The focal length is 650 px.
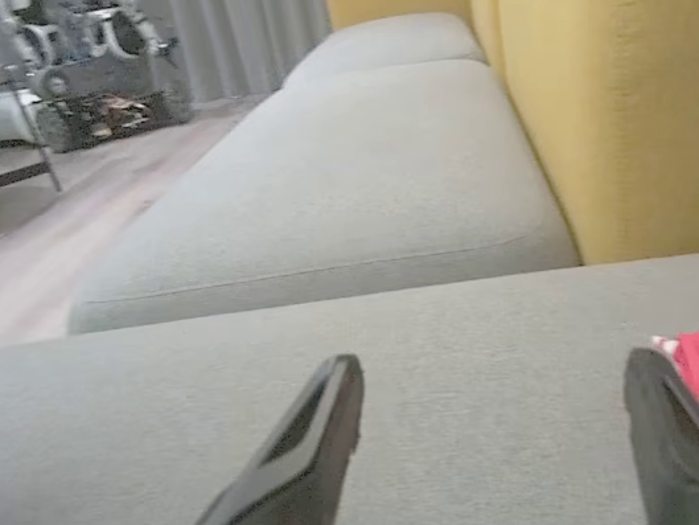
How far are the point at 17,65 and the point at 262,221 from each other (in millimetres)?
3746

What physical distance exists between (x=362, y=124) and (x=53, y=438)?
76.1 cm

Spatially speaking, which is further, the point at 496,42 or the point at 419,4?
the point at 419,4

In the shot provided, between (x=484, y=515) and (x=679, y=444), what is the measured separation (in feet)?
0.726

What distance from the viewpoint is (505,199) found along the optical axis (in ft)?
2.401

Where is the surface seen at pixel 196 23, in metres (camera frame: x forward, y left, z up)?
(3.903, 0.808, 1.299)

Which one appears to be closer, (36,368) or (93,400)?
(93,400)

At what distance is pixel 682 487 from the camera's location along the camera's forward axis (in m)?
0.073

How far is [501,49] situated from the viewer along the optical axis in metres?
1.611

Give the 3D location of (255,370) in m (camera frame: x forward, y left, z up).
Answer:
(0.441, 0.060, -0.071)

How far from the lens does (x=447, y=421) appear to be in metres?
0.342

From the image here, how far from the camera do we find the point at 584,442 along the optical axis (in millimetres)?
302

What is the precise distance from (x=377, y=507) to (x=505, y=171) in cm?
58.6

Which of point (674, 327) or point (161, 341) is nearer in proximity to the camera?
point (674, 327)

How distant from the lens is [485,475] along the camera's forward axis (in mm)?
299

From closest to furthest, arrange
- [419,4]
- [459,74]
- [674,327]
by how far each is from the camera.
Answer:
1. [674,327]
2. [459,74]
3. [419,4]

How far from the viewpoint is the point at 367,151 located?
36.76 inches

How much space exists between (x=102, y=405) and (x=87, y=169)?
2.704m

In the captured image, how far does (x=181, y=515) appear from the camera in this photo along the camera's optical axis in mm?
330

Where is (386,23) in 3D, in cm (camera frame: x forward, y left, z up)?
(262.9, -15.3, 92.5)

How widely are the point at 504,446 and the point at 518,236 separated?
0.398m

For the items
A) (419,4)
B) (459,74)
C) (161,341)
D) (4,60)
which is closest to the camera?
(161,341)

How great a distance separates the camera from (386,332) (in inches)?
17.69
